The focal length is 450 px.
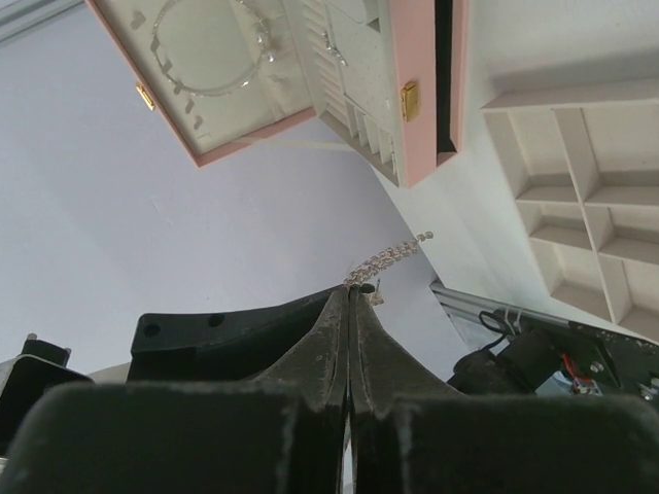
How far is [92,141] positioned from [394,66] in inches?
21.78

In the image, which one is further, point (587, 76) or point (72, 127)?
point (72, 127)

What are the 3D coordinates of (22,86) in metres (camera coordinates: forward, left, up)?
(0.682, 0.457, 0.239)

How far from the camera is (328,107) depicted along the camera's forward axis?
54.5 centimetres

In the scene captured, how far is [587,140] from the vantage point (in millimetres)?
317

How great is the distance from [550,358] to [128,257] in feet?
2.100

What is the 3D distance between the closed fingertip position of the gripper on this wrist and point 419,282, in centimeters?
73.1

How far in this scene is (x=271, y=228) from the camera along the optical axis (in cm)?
78.1

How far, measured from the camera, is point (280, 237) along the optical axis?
2.575ft

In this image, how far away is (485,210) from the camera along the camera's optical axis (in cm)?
51.7

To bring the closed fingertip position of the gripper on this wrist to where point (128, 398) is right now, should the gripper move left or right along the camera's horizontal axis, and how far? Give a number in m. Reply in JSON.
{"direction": "left", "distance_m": 0.022}

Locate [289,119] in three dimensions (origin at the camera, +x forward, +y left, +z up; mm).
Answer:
(568, 49, 162)

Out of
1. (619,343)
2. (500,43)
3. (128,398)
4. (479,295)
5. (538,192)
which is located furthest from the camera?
(479,295)

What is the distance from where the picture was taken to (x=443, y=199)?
59.2 centimetres

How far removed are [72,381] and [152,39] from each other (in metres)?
0.350

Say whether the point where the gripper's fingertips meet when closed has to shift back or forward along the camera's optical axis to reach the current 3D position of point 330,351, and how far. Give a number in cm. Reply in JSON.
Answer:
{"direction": "back", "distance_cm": 5.8}

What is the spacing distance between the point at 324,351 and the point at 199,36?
18.00 inches

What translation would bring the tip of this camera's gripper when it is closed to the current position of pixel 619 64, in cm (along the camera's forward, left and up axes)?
(11.8, -17.6, 13.2)

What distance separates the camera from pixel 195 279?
29.73 inches

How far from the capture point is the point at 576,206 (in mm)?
367

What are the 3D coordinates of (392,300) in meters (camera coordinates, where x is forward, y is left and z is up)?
(0.848, -0.123, -0.102)

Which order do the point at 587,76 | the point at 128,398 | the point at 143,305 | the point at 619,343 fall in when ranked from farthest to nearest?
the point at 143,305
the point at 619,343
the point at 587,76
the point at 128,398

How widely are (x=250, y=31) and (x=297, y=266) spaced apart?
0.416 metres

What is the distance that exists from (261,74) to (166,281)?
1.290ft

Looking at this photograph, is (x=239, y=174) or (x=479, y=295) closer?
(x=479, y=295)

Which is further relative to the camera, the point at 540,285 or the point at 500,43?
the point at 540,285

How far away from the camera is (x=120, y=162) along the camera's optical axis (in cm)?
71.9
